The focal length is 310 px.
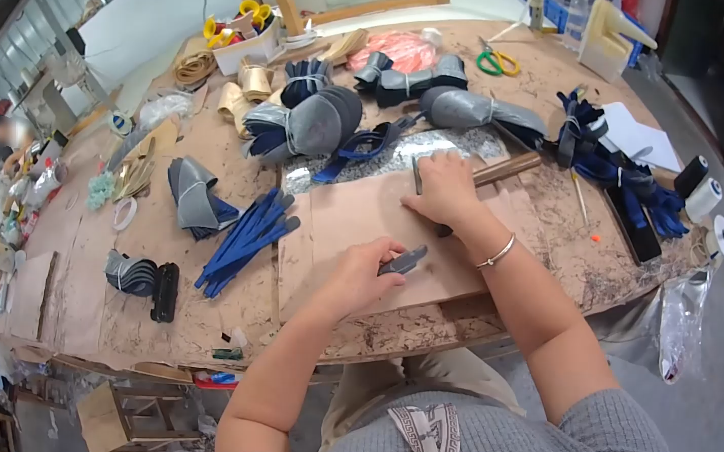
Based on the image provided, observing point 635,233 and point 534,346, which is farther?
point 635,233

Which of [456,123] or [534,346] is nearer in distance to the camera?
[534,346]

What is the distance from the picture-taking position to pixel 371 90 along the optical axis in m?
0.61

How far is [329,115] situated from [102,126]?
1.01m

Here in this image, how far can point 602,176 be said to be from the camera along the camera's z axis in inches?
16.72

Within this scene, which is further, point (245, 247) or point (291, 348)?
point (245, 247)

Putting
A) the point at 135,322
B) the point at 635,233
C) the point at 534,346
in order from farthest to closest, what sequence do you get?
the point at 135,322
the point at 635,233
the point at 534,346

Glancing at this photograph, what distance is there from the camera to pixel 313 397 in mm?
1054

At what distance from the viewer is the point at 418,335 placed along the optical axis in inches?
15.52

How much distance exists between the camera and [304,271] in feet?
1.46

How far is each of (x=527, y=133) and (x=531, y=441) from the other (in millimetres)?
462

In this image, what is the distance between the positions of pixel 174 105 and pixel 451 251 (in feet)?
2.63

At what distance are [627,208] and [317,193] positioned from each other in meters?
0.54

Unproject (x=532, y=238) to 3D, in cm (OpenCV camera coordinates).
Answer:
(24.7, 1.7, 40.7)

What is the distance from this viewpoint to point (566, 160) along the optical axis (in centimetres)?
45.1

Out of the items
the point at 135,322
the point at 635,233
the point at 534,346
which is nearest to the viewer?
the point at 534,346

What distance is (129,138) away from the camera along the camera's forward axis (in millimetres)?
699

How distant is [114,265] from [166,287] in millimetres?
142

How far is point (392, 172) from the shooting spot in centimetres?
49.5

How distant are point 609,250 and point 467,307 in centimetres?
26.7

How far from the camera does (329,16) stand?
0.81 meters

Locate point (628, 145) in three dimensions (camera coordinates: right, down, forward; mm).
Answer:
(512, -158, 421)

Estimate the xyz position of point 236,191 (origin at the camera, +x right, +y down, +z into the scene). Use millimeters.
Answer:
(-243, -67, 568)
